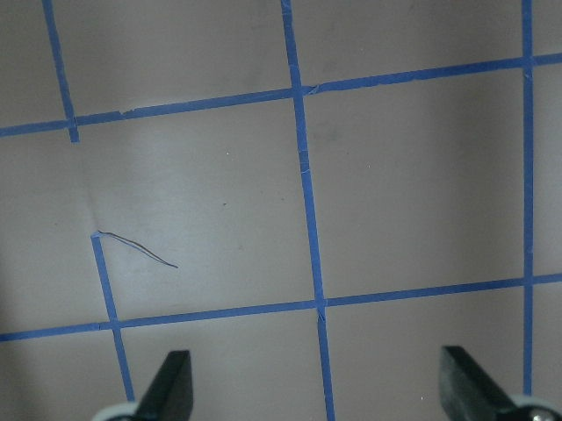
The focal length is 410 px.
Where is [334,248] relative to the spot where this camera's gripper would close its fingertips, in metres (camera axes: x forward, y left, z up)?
(0.303, -0.046, 0.014)

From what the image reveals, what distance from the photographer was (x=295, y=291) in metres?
0.475

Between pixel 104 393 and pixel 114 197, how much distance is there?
0.251 metres

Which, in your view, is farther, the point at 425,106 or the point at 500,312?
the point at 500,312

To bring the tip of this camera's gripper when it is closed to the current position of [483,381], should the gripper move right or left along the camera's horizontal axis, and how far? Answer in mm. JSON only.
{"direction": "right", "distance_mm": 46}

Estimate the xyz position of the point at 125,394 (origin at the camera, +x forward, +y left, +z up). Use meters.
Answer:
(0.509, 0.197, -0.230)

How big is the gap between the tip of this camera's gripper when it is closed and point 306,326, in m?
0.334

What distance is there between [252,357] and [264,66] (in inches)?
13.22

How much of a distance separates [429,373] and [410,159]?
260 mm

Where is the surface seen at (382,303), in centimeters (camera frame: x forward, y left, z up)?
(47.6, -11.6, -10.9)

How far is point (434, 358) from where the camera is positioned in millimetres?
488

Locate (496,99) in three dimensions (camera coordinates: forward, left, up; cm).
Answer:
(42.6, -22.4, 11.6)

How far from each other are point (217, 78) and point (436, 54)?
0.228 metres

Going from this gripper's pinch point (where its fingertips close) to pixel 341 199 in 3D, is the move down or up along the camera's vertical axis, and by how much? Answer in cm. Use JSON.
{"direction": "up", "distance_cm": 7.0}

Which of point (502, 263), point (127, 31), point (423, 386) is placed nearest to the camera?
point (127, 31)

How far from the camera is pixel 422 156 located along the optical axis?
1.444ft

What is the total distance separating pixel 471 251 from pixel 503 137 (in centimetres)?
12.9

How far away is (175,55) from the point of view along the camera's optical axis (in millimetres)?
425

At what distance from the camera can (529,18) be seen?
0.409 meters

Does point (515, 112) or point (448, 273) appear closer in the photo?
point (515, 112)

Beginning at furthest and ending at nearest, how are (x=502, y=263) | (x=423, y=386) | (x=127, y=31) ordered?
1. (x=423, y=386)
2. (x=502, y=263)
3. (x=127, y=31)

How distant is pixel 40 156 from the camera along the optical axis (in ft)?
1.476

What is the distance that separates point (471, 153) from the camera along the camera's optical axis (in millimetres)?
438

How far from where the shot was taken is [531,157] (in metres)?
0.438

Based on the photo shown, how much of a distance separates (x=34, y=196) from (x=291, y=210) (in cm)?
28.9

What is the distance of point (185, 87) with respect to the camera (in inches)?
16.98

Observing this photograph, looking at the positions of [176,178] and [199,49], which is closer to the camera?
[199,49]
